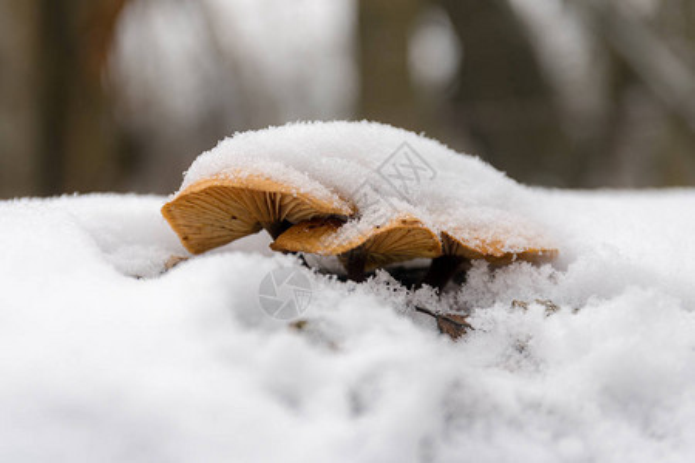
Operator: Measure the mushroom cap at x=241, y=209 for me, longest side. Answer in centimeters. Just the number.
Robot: 4.6
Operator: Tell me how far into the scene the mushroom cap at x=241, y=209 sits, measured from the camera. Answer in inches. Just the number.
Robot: 7.8
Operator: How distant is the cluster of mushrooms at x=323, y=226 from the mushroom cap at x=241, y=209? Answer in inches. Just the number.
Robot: 0.9
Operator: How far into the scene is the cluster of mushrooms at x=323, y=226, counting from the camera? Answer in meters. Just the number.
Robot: 0.188
